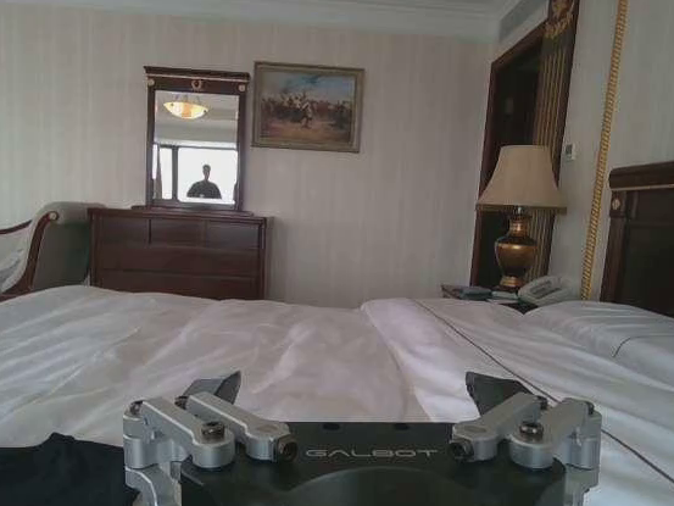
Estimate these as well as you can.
Seen from the camera, point 462,73 lies at a depth of 3.62 meters.
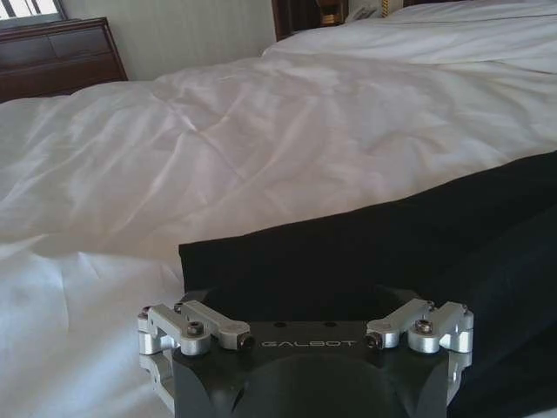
Seen from the camera, point 413,32 lies at a depth of 0.97 meters.
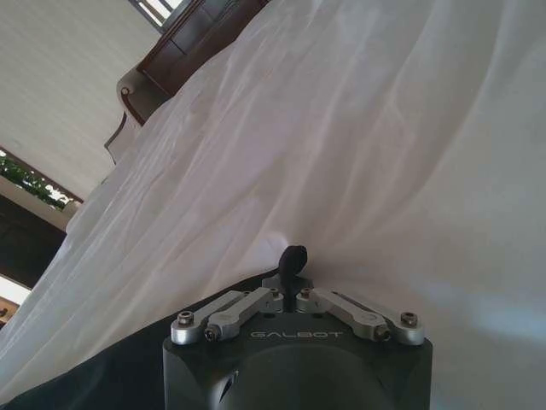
Seen from the camera, point 472,245 lies at a depth of 0.14 meters.
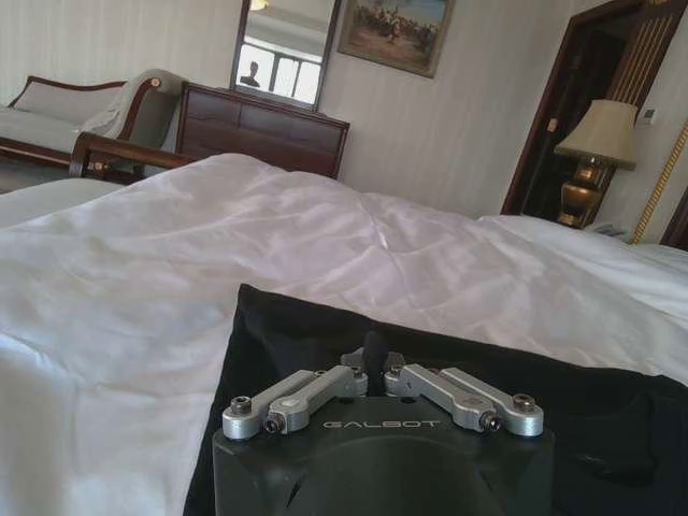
Seen from the camera, point 18,124 lies at a depth of 2.63 meters.
